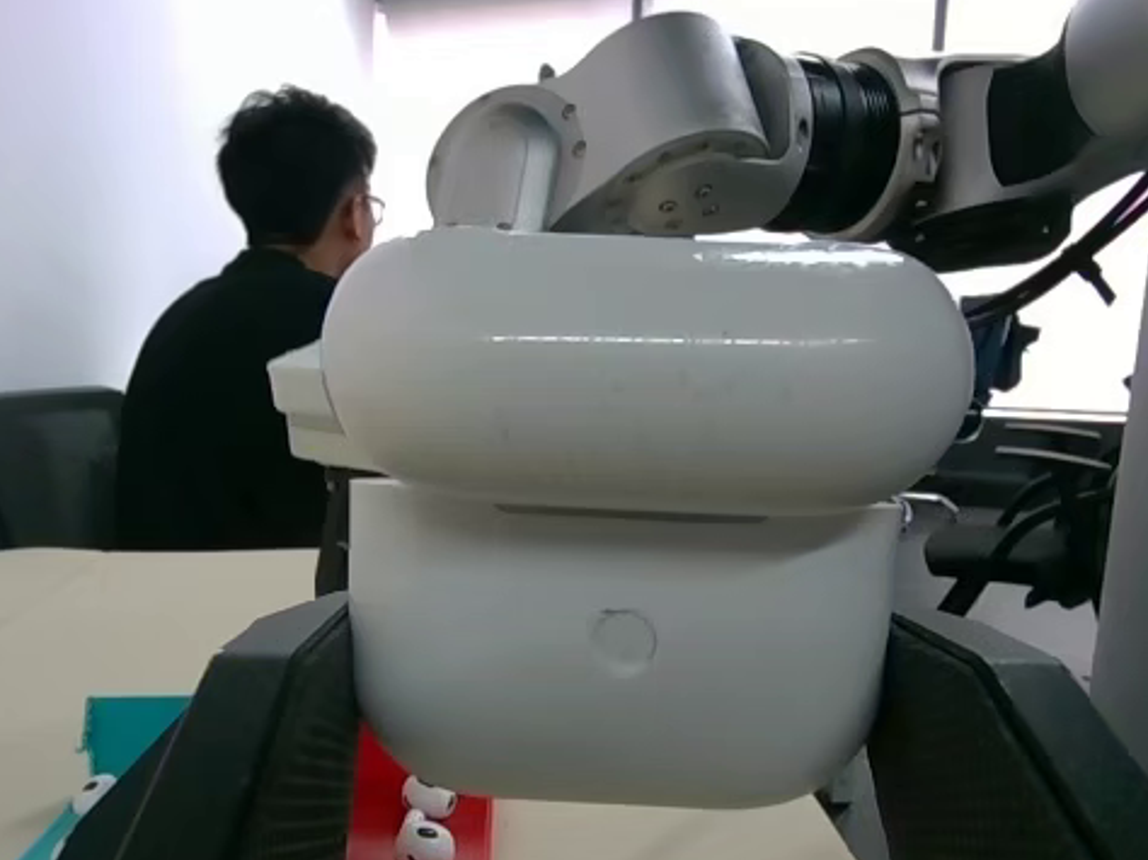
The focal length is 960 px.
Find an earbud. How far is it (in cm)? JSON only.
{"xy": [427, 846], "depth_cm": 24.4}
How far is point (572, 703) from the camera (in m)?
0.08
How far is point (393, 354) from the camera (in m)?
0.07
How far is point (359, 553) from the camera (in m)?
0.09
